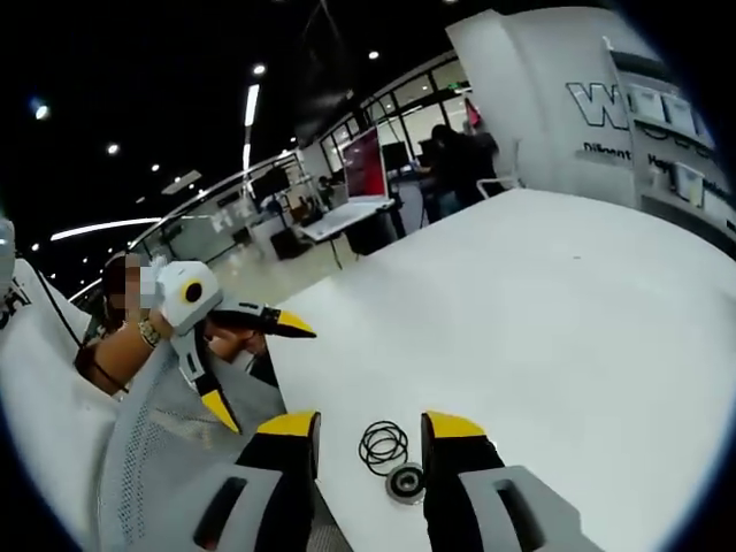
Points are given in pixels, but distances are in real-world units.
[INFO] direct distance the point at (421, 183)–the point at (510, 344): 1967 millimetres
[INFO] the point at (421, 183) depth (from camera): 1931 millimetres
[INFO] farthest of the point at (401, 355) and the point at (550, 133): the point at (550, 133)
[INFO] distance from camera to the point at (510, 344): 278 millimetres
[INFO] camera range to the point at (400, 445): 217 millimetres
